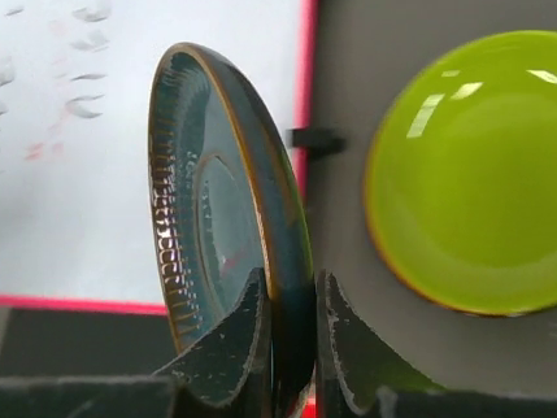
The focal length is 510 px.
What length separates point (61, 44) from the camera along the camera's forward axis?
382 millimetres

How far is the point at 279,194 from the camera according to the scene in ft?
0.395

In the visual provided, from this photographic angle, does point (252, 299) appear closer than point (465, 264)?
Yes

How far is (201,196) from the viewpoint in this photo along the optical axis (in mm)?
221

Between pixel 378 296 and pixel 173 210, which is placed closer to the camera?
pixel 173 210

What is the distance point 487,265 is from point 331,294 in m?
0.173

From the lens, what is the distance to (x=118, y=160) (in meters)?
0.359

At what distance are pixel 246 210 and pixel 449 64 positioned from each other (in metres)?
0.180

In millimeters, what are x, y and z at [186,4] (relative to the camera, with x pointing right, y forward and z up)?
(-69, 386, 153)

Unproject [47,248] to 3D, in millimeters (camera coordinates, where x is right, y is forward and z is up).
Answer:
(-153, 346, -26)

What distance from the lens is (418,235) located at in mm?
289

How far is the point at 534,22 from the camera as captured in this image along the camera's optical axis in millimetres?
292

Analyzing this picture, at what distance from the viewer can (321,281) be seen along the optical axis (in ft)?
0.425

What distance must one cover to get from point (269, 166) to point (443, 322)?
208mm

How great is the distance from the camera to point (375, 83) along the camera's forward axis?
35.7 cm

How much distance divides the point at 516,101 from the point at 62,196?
29.4 centimetres

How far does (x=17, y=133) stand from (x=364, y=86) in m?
0.247

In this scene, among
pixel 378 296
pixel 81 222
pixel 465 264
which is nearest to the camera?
pixel 465 264

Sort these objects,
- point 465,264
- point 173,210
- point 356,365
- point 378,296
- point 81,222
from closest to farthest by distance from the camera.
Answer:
point 356,365
point 173,210
point 465,264
point 378,296
point 81,222

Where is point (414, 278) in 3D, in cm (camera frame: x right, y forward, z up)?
(7.6, 27.7, -3.9)

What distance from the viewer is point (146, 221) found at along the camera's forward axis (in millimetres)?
346

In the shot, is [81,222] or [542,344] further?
[81,222]

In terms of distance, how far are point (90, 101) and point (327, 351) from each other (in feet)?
1.089
